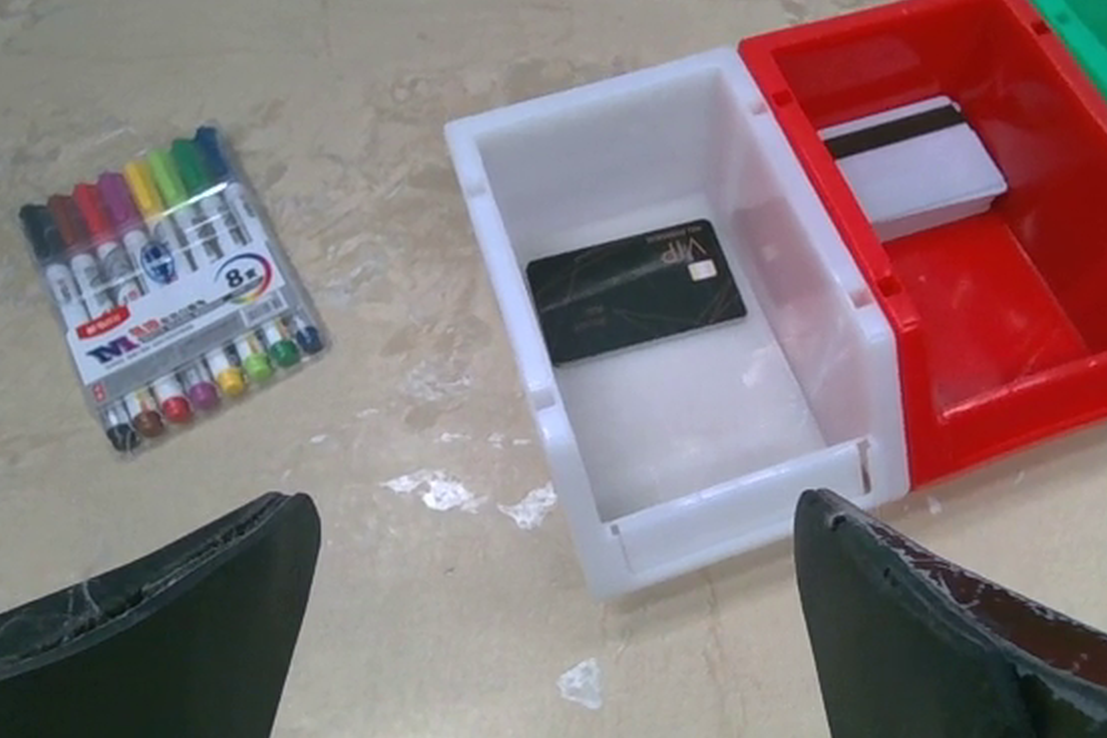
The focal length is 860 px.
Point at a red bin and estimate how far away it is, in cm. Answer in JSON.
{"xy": [1057, 408], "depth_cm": 30.9}
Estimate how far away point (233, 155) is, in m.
0.429
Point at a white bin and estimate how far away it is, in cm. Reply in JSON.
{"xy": [506, 257], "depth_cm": 30.1}
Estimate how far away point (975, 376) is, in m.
0.354
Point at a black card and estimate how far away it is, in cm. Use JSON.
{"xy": [634, 287], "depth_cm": 37.9}
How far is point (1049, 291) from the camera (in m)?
0.369
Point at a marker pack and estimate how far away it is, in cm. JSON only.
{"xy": [165, 287], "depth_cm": 38.1}
